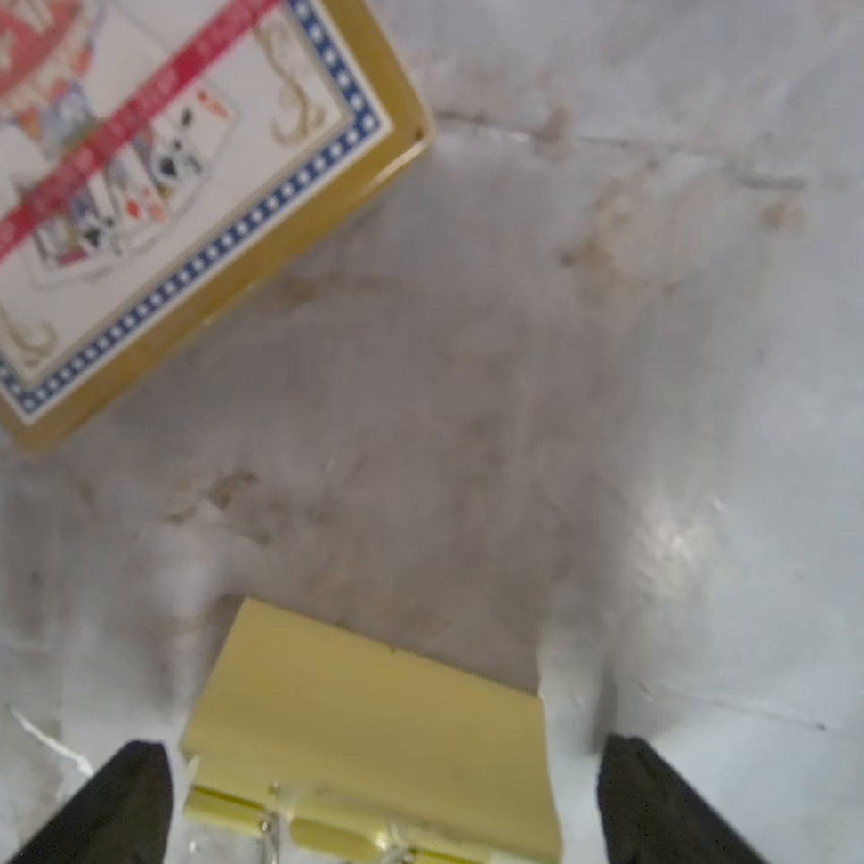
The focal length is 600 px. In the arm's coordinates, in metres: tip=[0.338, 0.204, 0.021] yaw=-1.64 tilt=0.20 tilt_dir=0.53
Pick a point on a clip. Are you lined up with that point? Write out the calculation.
Clip: at (369, 712)
Going straight down, the gripper lands at: (396, 734)
Gap right in the image ≈ -0.003 m
Gap up in the image ≈ 0.016 m
Image right, in the arm's axes = (cos(yaw), sin(yaw)) = (cos(-1.64), sin(-1.64)) = (-0.069, -0.998)
Image up, in the arm's axes = (-sin(yaw), cos(yaw)) = (0.998, -0.069)
Move = gap right × image right + gap up × image up = -0.003 × (-0.069, -0.998) + 0.016 × (0.998, -0.069) = (0.016, 0.002) m
Target = tip + move = (0.338, 0.204) + (0.016, 0.002) = (0.354, 0.206) m
Length of the move = √(0.016² + 0.002²) = 0.016 m
Lined up (within 0.02 m)? 0.016 < 0.02, so yes
